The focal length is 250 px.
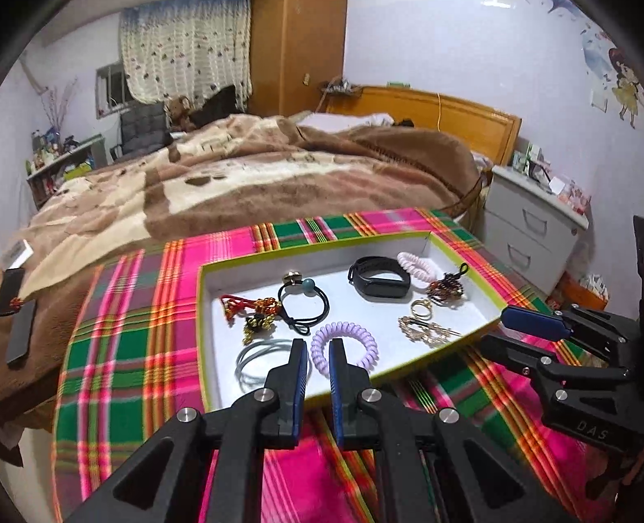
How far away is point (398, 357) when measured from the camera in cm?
19.3

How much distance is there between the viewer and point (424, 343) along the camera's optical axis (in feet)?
0.68

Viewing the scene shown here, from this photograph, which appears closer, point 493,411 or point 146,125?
point 493,411

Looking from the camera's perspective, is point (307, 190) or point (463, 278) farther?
point (307, 190)

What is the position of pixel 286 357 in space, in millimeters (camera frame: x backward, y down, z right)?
(-189, 77, -29)

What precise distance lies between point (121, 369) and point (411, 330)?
0.887 feet

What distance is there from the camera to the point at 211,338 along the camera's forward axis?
19.2 cm

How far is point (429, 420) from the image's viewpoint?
6.4 centimetres

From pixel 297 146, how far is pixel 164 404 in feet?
3.69

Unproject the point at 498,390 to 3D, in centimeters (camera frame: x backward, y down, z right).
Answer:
(-16.2, 11.2, 16.0)

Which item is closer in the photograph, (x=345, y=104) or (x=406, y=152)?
(x=406, y=152)

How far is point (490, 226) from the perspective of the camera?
2.514ft

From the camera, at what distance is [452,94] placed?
1.06 metres

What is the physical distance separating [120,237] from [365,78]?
1889mm

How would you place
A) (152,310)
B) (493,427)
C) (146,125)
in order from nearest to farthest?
(493,427) → (152,310) → (146,125)

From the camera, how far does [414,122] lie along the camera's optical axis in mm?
1262

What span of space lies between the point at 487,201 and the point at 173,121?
241.0 centimetres

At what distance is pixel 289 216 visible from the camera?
0.52m

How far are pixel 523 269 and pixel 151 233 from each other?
1.11 meters

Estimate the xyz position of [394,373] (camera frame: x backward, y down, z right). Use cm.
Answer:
(-15.8, 7.7, 5.1)

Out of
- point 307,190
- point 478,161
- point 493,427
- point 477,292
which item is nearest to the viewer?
point 493,427

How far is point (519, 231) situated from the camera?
26.65 inches

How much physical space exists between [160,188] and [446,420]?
2.582ft
